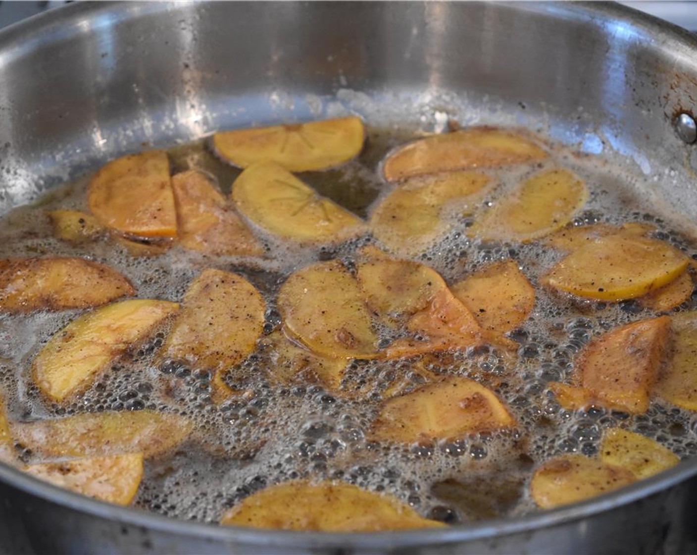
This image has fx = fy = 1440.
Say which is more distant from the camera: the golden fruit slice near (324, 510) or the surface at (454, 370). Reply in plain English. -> Depth comparison of the golden fruit slice near (324, 510) and the surface at (454, 370): the farther is the surface at (454, 370).
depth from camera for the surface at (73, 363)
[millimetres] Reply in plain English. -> From the viewpoint of this photo, the surface at (73, 363) is 503 millimeters away.
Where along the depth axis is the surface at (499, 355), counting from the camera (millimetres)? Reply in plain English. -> Relative to the camera, the surface at (499, 355) sits at a depth of 510 millimeters.
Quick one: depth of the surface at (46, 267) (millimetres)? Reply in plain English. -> The surface at (46, 267) has a depth from the camera of 541 millimeters.
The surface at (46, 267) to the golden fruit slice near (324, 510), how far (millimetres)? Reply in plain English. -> The real-world distance between the surface at (46, 267) and the golden fruit slice near (324, 510) is approximately 169 millimeters.
